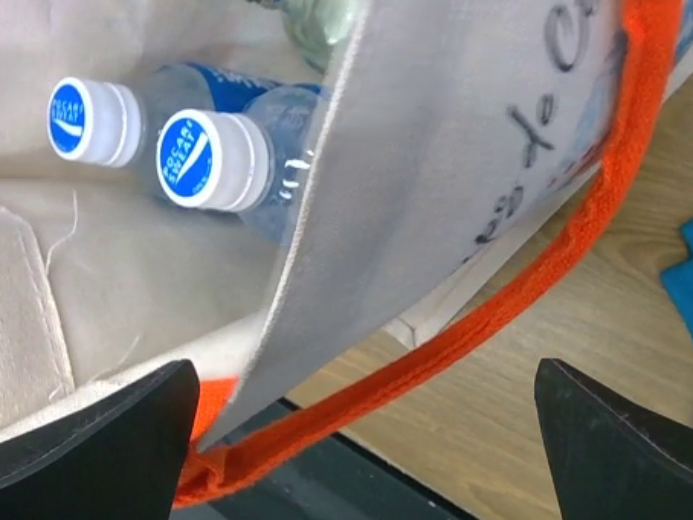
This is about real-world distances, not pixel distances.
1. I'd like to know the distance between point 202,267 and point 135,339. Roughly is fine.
5 centimeters.
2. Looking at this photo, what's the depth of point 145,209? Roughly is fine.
26 centimeters.
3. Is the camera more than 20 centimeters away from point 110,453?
No.
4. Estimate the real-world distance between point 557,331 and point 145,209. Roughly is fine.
22 centimeters.
